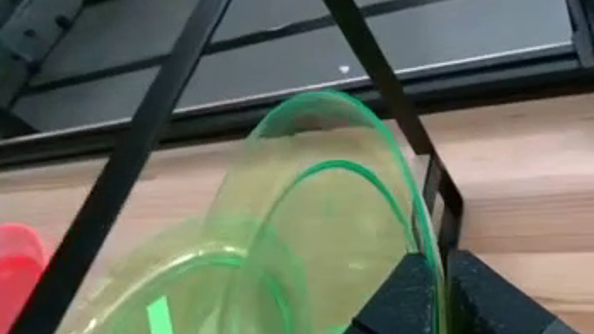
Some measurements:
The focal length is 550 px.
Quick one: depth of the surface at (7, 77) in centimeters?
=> 320 centimeters.
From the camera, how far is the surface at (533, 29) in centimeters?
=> 152 centimeters.
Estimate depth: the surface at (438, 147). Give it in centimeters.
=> 31 centimeters.
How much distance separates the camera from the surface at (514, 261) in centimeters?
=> 25 centimeters.
